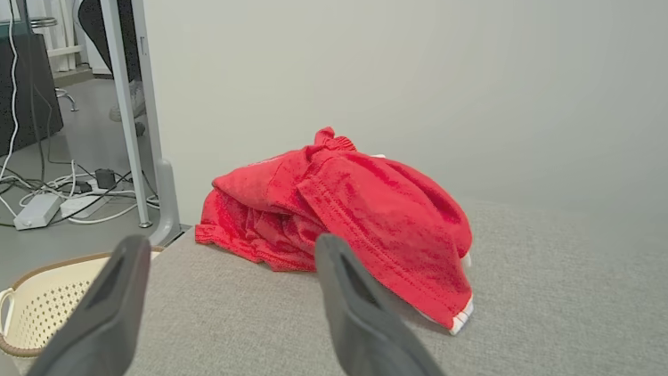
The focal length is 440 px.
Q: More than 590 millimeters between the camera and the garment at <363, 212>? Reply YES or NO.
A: NO
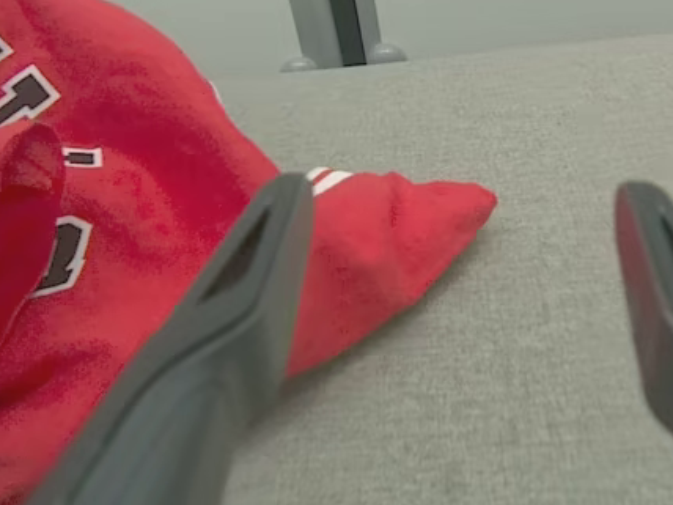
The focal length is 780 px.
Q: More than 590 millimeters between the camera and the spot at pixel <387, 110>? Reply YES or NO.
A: NO
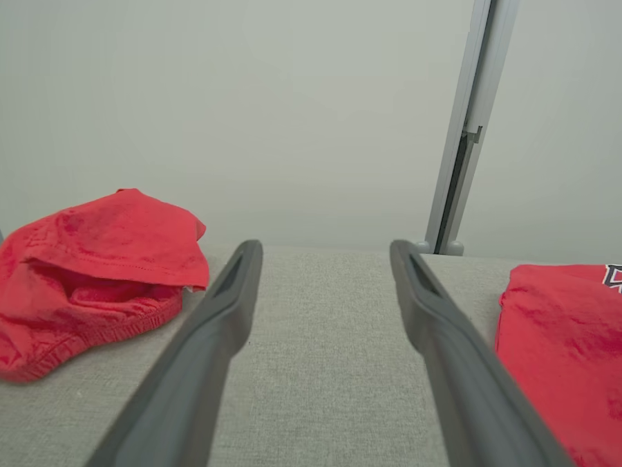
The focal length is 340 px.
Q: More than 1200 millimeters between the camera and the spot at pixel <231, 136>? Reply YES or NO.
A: NO
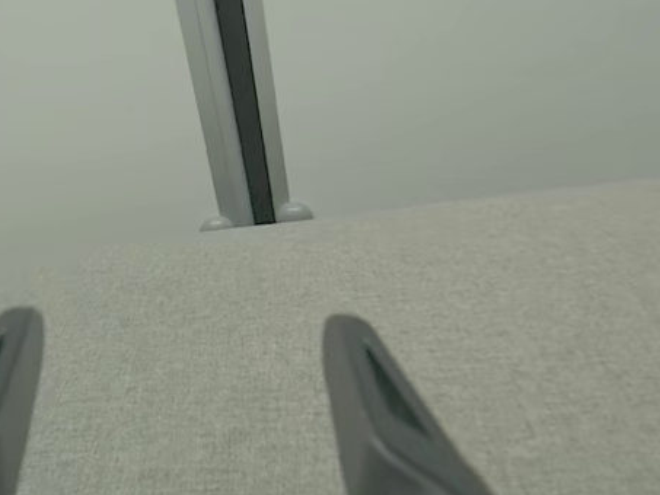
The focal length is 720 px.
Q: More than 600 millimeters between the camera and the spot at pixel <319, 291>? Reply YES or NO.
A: NO
